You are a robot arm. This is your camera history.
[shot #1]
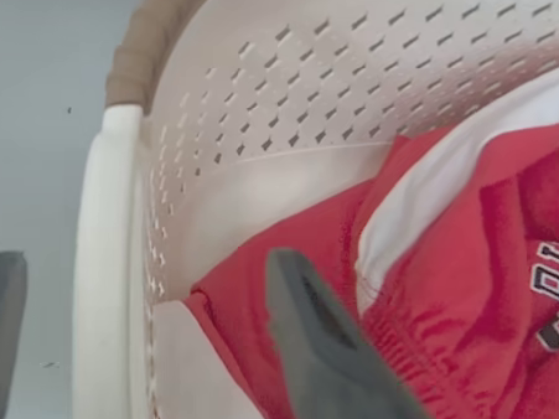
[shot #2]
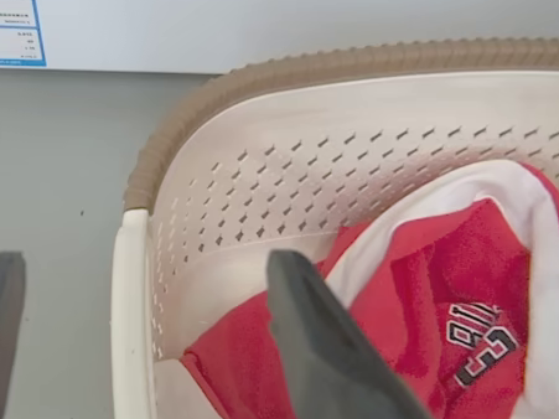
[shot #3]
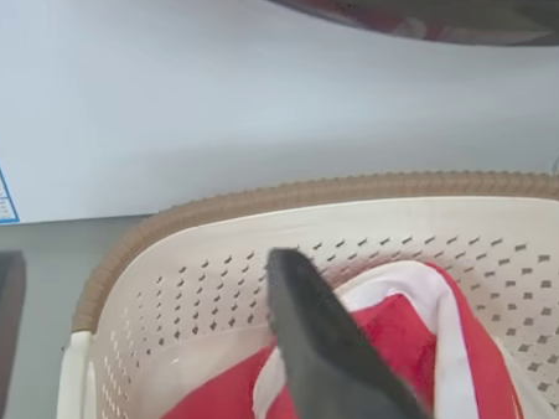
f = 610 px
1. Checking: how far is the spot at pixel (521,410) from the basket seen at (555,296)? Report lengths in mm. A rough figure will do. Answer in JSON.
{"estimate_mm": 68}
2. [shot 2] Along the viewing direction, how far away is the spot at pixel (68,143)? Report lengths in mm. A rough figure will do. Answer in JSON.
{"estimate_mm": 367}
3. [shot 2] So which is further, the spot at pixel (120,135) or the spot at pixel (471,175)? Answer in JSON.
{"estimate": "spot at pixel (120,135)"}
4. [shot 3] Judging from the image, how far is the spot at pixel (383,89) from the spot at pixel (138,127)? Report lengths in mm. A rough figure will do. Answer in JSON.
{"estimate_mm": 133}
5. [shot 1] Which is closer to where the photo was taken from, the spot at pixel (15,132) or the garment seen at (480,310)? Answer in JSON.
{"estimate": "garment seen at (480,310)"}
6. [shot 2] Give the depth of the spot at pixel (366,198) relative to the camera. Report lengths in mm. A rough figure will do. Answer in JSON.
{"estimate_mm": 328}
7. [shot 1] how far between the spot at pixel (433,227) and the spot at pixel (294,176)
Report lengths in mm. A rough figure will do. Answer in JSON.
{"estimate_mm": 61}
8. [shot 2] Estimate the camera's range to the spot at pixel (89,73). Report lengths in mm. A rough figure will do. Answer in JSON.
{"estimate_mm": 375}
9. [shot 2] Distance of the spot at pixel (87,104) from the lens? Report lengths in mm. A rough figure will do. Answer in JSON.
{"estimate_mm": 373}
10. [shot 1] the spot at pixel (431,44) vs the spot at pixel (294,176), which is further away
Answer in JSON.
{"estimate": "spot at pixel (294,176)"}
